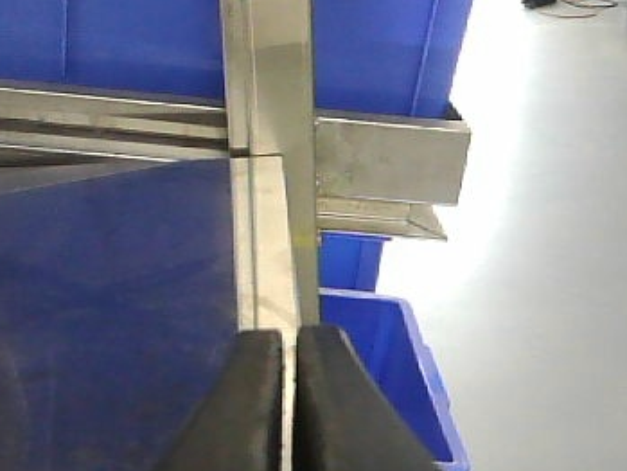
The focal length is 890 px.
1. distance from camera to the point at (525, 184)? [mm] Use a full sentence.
The point at (525, 184) sits 2589 mm from the camera.
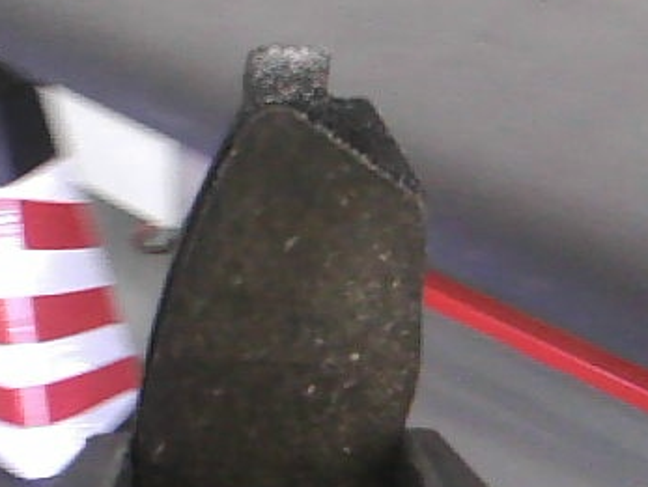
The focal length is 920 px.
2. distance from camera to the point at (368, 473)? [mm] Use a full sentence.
The point at (368, 473) sits 118 mm from the camera.
